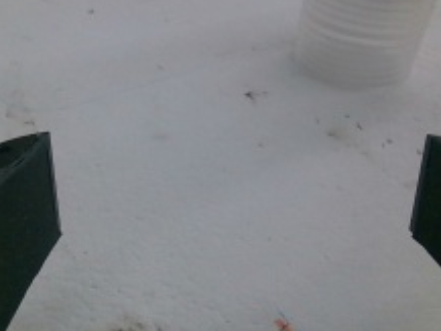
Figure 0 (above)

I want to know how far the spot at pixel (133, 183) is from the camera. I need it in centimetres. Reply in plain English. Maybe 18.0 centimetres.
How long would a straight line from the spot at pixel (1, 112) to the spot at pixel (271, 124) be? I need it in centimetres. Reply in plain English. About 13.4 centimetres, straight-line.
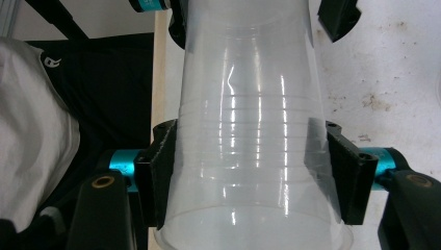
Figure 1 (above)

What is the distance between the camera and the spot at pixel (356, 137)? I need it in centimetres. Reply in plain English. It's about 17.8 centimetres away.
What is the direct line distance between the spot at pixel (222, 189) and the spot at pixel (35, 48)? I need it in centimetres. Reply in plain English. About 43.0 centimetres.
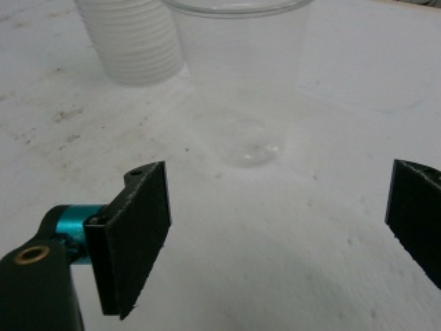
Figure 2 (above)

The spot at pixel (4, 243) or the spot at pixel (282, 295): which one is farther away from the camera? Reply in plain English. The spot at pixel (4, 243) is the more distant one.
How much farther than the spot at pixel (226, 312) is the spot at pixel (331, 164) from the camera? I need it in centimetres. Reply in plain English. 4.8 centimetres farther.
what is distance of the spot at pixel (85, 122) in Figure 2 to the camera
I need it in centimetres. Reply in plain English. I'd estimate 22.7 centimetres.
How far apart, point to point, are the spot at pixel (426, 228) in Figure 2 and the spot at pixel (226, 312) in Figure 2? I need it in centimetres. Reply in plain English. Just about 8.6 centimetres.
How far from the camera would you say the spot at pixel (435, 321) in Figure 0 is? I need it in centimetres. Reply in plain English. The depth is 14.3 centimetres.
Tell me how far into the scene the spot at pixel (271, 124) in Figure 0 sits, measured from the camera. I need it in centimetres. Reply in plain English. It's roughly 22.0 centimetres from the lens.
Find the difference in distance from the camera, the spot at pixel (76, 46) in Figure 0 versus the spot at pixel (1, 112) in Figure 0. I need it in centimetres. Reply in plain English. 6.2 centimetres farther.
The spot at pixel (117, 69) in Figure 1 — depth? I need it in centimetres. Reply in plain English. Somewhere near 34.3 centimetres.
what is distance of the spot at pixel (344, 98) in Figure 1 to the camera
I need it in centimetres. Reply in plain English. Approximately 18.6 centimetres.
